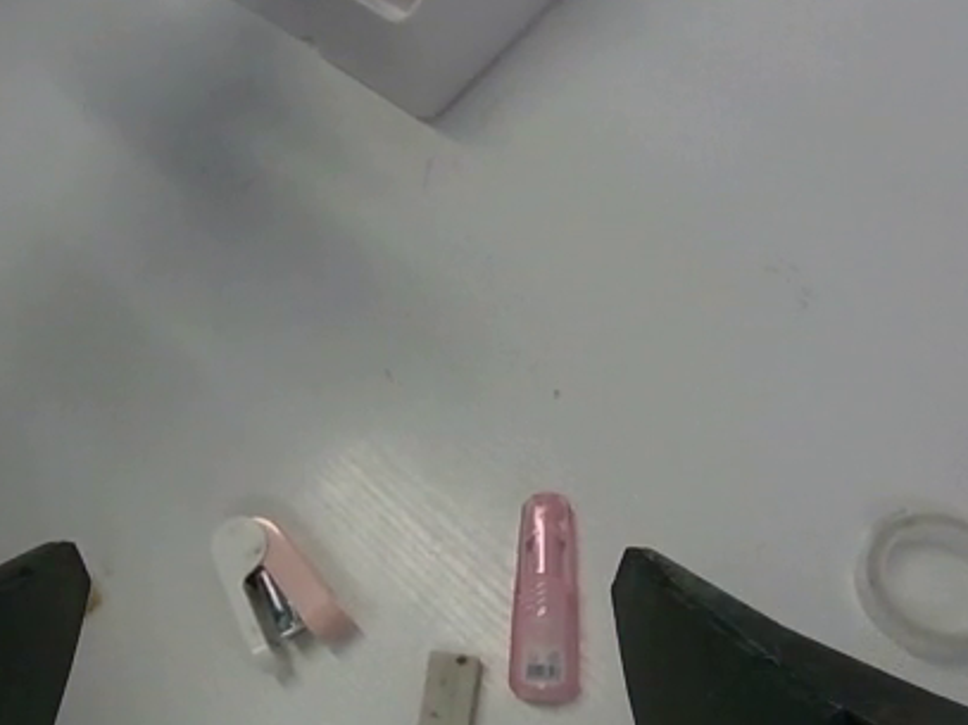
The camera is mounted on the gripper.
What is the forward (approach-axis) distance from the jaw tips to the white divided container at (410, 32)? 34 cm
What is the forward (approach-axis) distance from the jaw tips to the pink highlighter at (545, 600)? 12 cm
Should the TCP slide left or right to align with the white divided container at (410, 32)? Right
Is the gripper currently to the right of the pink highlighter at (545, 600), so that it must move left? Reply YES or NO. NO
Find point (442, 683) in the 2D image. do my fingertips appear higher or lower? Higher
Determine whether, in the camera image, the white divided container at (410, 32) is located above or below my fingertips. Above
